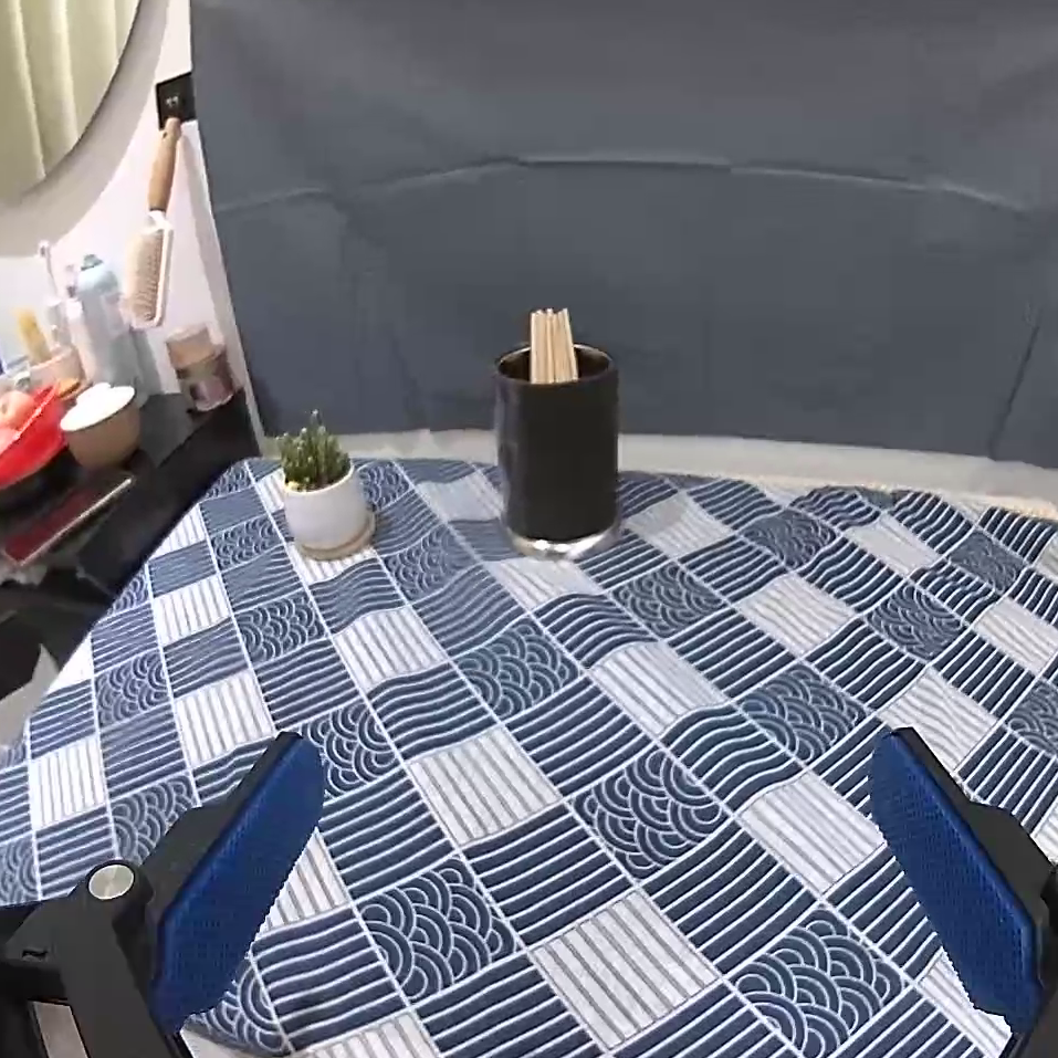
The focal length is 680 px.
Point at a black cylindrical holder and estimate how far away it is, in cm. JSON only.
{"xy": [555, 432], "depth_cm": 54.2}
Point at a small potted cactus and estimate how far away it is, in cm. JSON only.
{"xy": [322, 493], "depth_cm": 56.6}
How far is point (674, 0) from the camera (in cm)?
47.8
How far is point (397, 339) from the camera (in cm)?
72.8
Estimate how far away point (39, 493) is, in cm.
59.8
